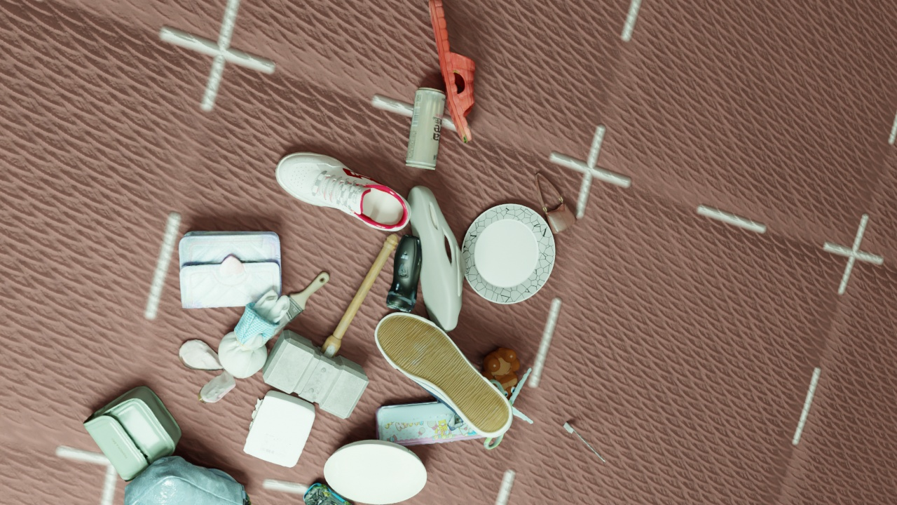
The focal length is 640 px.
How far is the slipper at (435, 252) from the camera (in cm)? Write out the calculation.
Edge pixels: (427, 187), (450, 331)
Physical span across the view ≈ 26.0 cm
Apparent span = √((450 - 427)² + (331 - 187)²) = 146 px
Distance = focal length × physical span / apparent span = 640 × 26.0 / 146 = 114.0 cm
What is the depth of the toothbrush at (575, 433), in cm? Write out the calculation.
Edge pixels: (564, 423), (604, 462)
Physical span across the view ≈ 10.7 cm
Apparent span = √((604 - 564)² + (462 - 423)²) = 56 px
Distance = focal length × physical span / apparent span = 640 × 10.7 / 56 = 122.3 cm
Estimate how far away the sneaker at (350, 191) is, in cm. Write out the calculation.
Edge pixels: (277, 164), (410, 214)
Physical span across the view ≈ 23.8 cm
Apparent span = √((410 - 277)² + (214 - 164)²) = 142 px
Distance = focal length × physical span / apparent span = 640 × 23.8 / 142 = 107.3 cm
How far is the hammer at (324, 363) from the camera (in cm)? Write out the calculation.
Edge pixels: (391, 234), (312, 403)
Physical span across the view ≈ 32.4 cm
Apparent span = √((391 - 312)² + (403 - 234)²) = 187 px
Distance = focal length × physical span / apparent span = 640 × 32.4 / 187 = 110.9 cm
